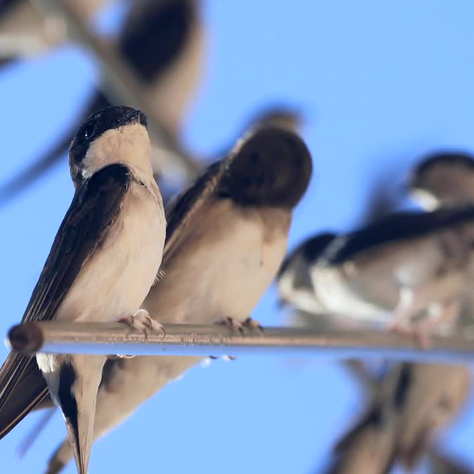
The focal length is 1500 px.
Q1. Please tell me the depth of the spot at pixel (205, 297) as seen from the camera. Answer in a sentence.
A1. The spot at pixel (205, 297) is at a depth of 45.0 cm.

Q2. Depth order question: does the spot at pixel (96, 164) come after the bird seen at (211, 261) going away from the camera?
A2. No.

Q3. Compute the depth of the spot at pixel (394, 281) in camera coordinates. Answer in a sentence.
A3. The range from the camera to the spot at pixel (394, 281) is 65.1 cm.

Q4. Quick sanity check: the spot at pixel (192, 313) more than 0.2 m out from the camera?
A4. Yes.

